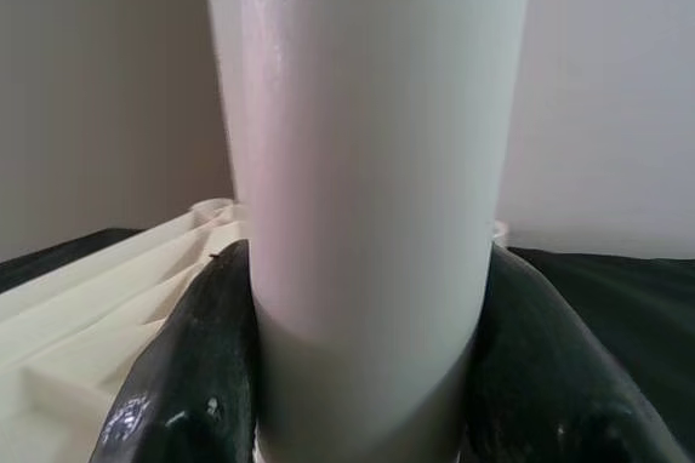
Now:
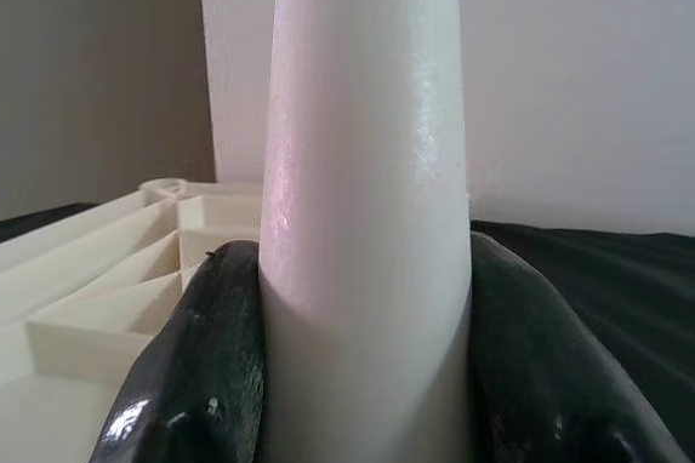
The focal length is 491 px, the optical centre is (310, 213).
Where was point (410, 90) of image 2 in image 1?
moved
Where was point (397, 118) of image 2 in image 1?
moved
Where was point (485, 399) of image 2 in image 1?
on the gripper
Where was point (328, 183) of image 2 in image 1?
moved
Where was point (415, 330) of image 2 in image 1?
moved
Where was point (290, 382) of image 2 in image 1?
moved
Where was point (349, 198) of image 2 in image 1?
moved
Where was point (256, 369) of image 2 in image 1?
on the gripper
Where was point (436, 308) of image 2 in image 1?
moved
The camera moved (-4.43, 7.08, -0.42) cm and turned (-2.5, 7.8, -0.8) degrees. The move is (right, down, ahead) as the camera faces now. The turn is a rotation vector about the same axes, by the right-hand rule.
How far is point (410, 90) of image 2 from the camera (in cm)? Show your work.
In image 1: it moved, so can't triangulate
Depth ≈ 6.9 cm
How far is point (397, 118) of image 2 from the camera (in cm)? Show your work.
In image 1: it moved, so can't triangulate
Depth ≈ 6.8 cm
